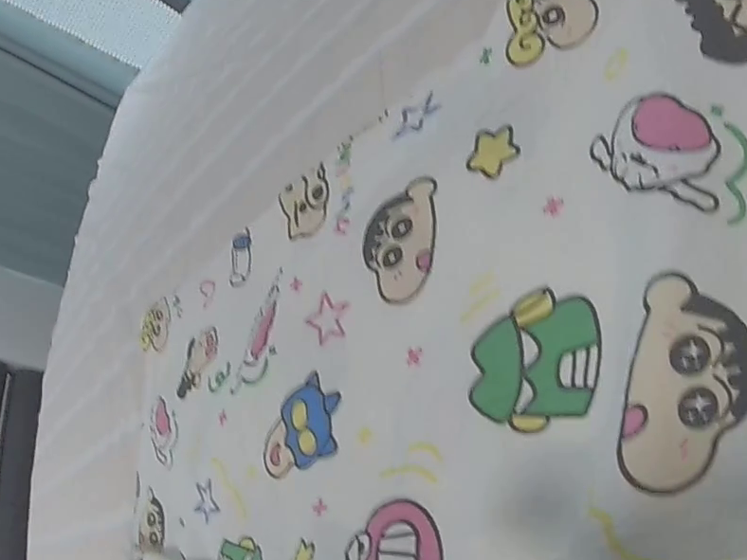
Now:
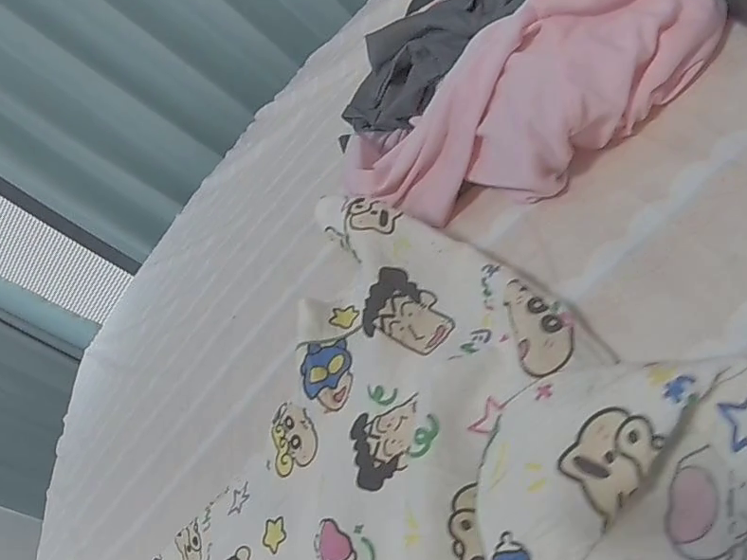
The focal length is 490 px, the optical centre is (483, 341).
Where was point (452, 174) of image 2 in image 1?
out of view
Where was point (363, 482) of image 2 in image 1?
[714, 53]
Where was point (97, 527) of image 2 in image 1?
[143, 240]
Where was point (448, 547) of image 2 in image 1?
out of view
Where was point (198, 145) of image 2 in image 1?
out of view
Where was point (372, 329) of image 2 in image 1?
out of view
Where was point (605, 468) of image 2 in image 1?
out of view
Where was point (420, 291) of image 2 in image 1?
out of view
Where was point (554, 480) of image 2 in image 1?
out of view
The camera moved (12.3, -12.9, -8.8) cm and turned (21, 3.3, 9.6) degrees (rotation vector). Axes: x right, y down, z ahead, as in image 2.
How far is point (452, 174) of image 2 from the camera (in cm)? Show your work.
Match in image 1: out of view, so can't triangulate
Depth ≈ 31.5 cm
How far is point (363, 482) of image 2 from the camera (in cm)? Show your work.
Match in image 1: (714, 53)
Lens distortion: too large to triangulate
Depth ≈ 26.2 cm
